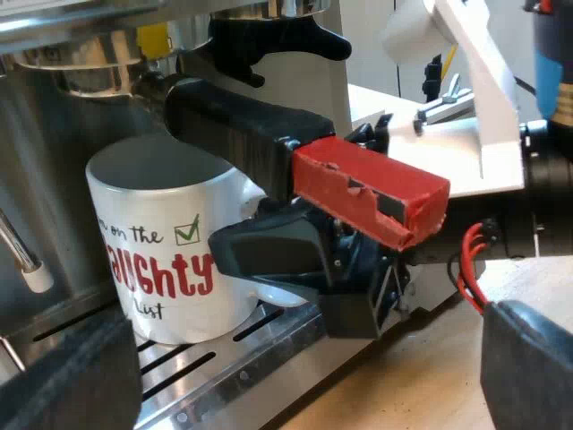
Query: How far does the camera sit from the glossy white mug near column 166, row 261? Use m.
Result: That's 0.280 m.
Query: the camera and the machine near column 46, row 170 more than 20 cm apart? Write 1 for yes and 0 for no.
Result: 1
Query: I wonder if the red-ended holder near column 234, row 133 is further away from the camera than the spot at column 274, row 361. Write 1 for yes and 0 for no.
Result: 0
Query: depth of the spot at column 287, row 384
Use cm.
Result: Roughly 30.6 cm from the viewpoint.
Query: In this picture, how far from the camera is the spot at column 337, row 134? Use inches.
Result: Somewhere near 17.7 in.
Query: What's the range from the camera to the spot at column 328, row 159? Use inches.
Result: About 6.8 in from the camera.
